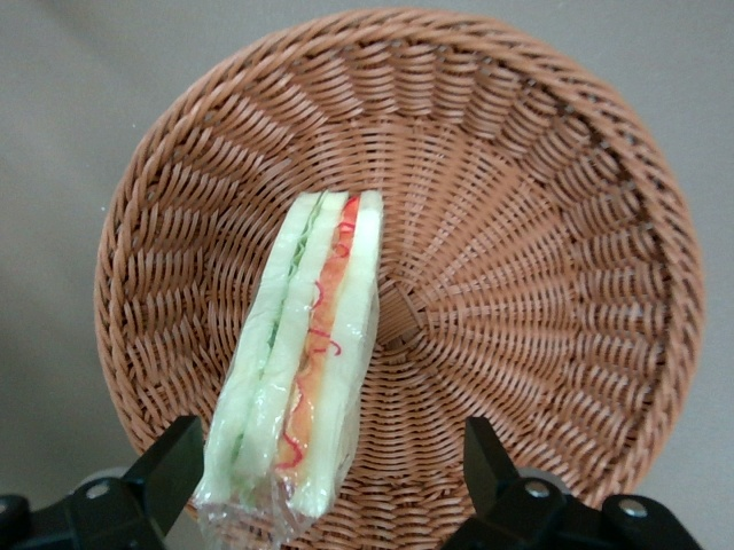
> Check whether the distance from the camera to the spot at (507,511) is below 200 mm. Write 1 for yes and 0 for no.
1
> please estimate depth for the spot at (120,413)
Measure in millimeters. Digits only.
231
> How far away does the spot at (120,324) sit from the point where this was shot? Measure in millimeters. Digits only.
227
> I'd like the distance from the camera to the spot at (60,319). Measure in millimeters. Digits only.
281
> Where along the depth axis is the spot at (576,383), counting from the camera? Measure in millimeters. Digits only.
253
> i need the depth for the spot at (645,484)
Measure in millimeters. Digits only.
284
